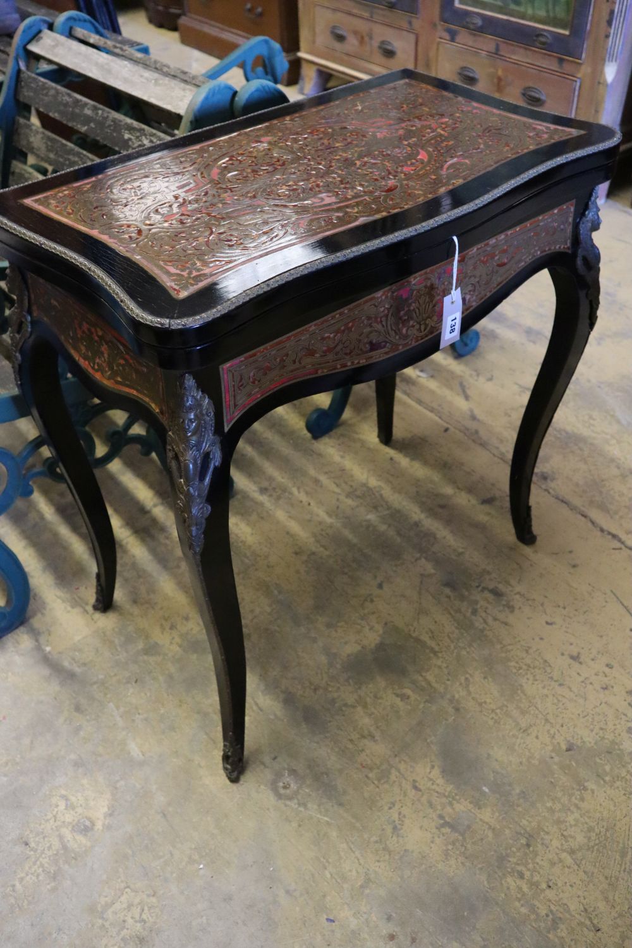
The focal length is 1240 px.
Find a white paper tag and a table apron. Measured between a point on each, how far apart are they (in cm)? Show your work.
White paper tag: pixel (451, 318), depth ≈ 165.8 cm
Table apron: pixel (390, 315), depth ≈ 158.5 cm
Difference in the image plane ≈ 8.6 cm
Depth difference = 165.8 - 158.5 = 7.3 cm
Straight-line distance = sqrt(difference in the image plane^2 + depth difference^2) = sqrt(8.6^2 + 7.3^2) = 11.3 cm
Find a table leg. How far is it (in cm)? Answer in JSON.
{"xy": [210, 548], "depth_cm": 156.5}
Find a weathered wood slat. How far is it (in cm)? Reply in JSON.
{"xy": [114, 72], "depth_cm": 222.1}
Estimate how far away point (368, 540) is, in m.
2.223
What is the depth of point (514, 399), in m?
2.572
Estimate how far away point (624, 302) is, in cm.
290.3
